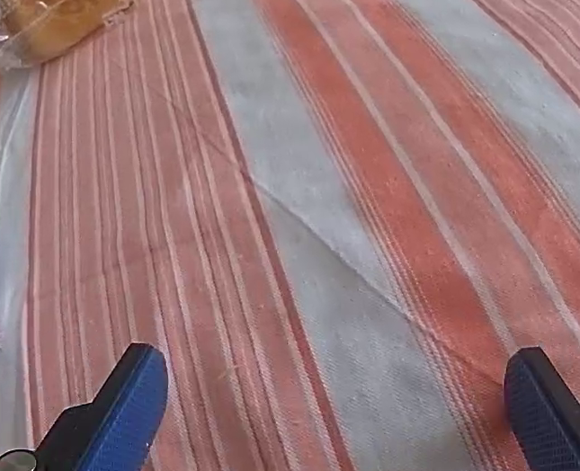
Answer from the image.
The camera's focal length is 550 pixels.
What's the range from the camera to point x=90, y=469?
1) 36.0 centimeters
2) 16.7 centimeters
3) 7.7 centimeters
3)

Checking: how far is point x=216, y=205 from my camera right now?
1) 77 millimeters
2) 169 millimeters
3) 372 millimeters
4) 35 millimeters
2)

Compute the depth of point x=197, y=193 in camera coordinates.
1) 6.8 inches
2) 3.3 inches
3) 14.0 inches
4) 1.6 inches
1)

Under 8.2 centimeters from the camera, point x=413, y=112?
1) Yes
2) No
2)

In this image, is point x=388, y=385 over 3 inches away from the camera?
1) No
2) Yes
2)

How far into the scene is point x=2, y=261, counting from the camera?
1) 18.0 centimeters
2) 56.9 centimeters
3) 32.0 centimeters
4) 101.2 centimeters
1)

